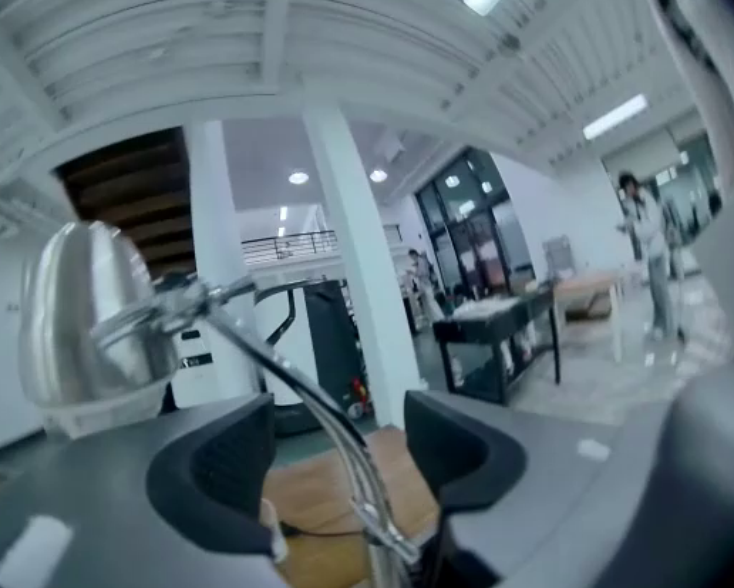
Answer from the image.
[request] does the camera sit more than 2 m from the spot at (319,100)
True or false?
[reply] False.
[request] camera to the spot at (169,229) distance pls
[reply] 1.48 m.
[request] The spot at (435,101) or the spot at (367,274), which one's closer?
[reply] The spot at (367,274).
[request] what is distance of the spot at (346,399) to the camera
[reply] 1.36 m.
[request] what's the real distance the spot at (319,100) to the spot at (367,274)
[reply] 1.29 m.
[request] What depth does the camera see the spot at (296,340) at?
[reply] 1.31 m.
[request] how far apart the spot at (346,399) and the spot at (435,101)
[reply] 2.84 m.
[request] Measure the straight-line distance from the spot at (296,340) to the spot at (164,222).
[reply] 1.78 m.
